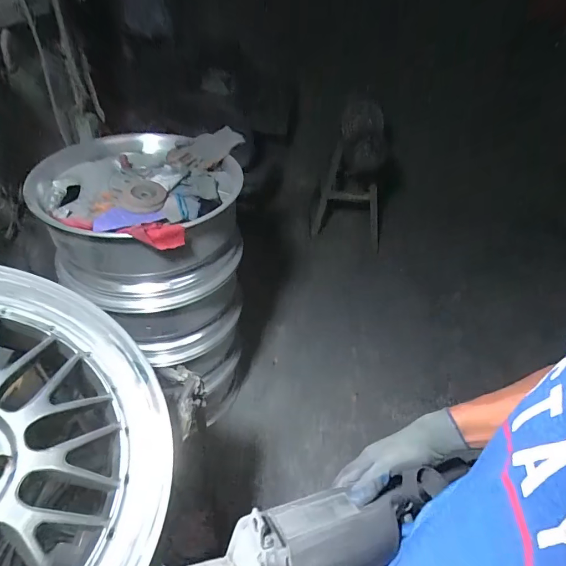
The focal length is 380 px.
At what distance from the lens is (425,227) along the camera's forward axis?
1.606m

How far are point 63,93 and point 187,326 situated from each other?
739 mm

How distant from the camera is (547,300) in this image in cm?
173.5

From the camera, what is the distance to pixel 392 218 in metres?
1.611

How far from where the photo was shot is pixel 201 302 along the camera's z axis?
993mm

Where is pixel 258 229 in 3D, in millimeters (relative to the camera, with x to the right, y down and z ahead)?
(-117, -257, 1809)

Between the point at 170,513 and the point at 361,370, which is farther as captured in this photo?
the point at 361,370

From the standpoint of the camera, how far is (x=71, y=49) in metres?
1.028

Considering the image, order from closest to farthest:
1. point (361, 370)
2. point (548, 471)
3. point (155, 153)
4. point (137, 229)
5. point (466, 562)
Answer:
point (548, 471) → point (466, 562) → point (137, 229) → point (155, 153) → point (361, 370)

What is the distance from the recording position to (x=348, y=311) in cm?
170.9

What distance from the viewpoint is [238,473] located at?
3.914 feet

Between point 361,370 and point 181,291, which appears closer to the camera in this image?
point 181,291

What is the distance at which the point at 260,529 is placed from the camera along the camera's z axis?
0.407 meters

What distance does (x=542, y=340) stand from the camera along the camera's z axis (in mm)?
1701

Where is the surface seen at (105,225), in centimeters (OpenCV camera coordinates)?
(-35.4, -11.5, 75.9)

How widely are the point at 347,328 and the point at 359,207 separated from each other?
67.5cm

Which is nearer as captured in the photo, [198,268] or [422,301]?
[198,268]

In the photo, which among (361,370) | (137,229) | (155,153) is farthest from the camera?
(361,370)

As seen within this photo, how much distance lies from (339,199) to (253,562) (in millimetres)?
1668

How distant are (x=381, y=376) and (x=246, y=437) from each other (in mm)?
600

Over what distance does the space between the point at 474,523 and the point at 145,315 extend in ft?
2.637

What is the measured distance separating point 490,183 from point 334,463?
122.2 centimetres

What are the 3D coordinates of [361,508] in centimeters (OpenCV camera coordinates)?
(9.6, 27.6, 46.5)
